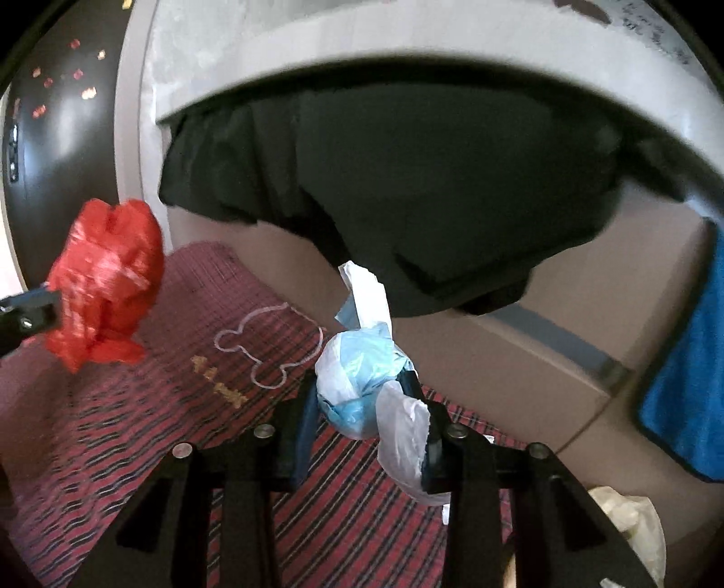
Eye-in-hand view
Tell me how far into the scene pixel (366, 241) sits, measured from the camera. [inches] Pixel (366, 241) has a depth from the camera of 7.4 inches.
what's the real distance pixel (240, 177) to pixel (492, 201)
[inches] Pixel (492, 201) lies at a distance from pixel (240, 177) of about 12.1 inches.
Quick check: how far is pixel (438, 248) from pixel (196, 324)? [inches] The distance of pixel (438, 248) from pixel (196, 324) is about 11.6 inches.
